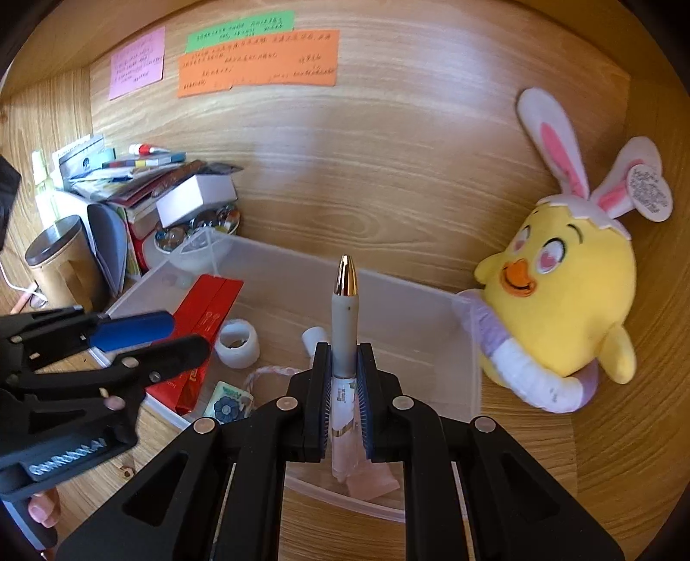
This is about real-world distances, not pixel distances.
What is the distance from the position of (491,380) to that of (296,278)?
0.208 m

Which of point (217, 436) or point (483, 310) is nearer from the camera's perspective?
point (217, 436)

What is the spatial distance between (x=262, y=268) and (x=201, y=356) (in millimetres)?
125

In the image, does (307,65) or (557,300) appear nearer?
(557,300)

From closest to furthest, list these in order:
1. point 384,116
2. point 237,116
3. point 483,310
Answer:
point 483,310 < point 384,116 < point 237,116

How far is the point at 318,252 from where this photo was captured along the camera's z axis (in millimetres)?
326

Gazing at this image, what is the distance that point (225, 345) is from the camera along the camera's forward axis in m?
0.200

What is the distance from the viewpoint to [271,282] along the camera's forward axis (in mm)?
240

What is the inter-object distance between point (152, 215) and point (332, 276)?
0.778 ft

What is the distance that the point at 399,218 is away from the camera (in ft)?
0.910

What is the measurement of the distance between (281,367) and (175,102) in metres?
0.346

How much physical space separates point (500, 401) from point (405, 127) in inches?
10.71

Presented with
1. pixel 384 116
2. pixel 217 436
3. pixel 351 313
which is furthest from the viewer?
pixel 384 116

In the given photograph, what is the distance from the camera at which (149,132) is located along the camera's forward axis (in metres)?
0.263

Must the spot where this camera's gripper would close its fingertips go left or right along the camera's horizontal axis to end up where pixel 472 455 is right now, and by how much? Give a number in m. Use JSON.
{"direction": "right", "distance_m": 0.035}

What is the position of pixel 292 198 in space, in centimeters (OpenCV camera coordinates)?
(-5.5, -10.1, 29.2)

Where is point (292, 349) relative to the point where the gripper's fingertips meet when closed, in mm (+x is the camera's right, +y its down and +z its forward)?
(-43, 20, 101)

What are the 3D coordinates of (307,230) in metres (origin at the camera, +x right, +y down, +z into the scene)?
(-0.039, -0.066, 0.312)

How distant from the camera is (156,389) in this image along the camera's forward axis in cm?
15.1

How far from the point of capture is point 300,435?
2.64 inches

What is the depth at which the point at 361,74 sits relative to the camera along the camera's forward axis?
19.1 cm

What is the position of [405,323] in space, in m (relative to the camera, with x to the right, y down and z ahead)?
(0.056, 0.031, 0.224)

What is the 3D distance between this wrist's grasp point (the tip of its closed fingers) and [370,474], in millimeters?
92

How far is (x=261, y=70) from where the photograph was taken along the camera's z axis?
201mm

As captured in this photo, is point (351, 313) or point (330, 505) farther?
point (330, 505)

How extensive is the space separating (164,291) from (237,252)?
0.077 metres

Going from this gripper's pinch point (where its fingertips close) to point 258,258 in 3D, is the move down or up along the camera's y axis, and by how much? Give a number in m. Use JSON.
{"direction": "up", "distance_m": 0.061}
